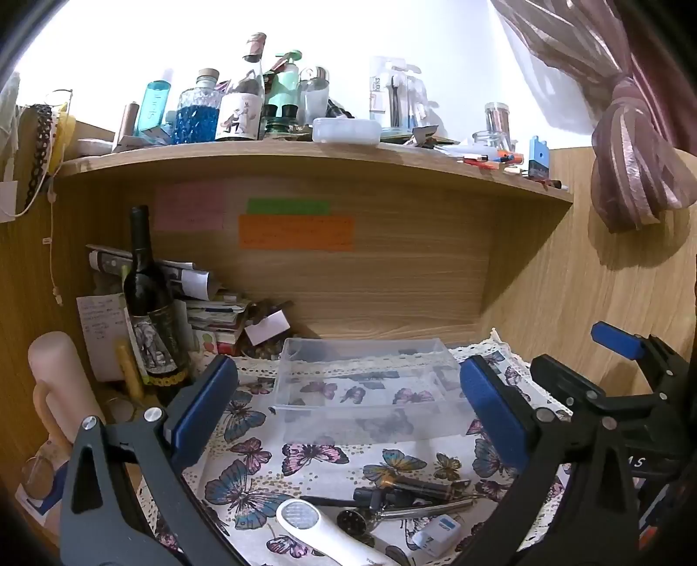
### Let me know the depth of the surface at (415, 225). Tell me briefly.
Looks like 499mm.

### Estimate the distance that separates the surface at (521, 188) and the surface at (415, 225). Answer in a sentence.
The distance is about 237mm.

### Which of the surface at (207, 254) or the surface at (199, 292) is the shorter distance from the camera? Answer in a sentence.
The surface at (199, 292) is closer to the camera.

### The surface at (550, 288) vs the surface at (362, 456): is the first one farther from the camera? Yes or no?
Yes

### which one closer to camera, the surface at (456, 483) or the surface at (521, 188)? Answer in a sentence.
The surface at (456, 483) is nearer.

